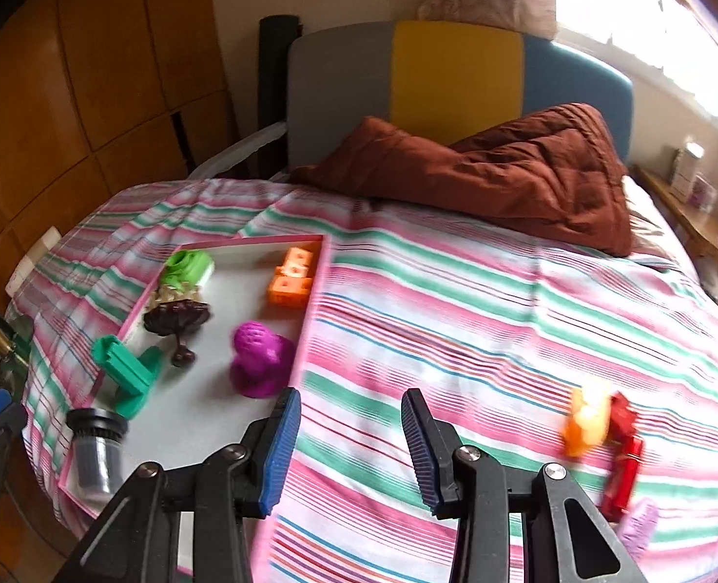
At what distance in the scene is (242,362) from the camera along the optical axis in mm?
196

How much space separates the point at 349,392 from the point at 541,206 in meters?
0.314

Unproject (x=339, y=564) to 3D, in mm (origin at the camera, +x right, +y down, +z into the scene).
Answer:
(-10, 155, 117)

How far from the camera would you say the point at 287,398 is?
0.341ft

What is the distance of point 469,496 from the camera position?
0.058 metres

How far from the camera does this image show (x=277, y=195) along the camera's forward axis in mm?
424

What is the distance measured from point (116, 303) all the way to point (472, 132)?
35.28 inches

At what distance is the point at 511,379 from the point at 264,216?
34.1 centimetres

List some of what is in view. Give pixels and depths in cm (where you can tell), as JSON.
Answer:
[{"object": "brown quilt", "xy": [498, 171], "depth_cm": 32.0}, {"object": "black-and-clear cylinder", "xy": [96, 448]}, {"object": "orange block", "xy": [294, 283], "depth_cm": 25.2}, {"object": "pink-rimmed white tray", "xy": [206, 414], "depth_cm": 18.9}]

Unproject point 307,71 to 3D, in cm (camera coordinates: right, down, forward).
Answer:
(-16.2, -73.9, 78.9)

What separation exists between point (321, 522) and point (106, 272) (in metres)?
0.442

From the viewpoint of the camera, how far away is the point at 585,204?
32.0 cm

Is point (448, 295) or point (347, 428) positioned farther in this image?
point (448, 295)

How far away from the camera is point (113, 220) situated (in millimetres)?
510

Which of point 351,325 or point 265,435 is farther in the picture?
point 351,325

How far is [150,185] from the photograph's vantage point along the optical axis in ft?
2.033

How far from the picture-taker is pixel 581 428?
0.151 m

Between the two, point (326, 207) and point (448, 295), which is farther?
point (326, 207)
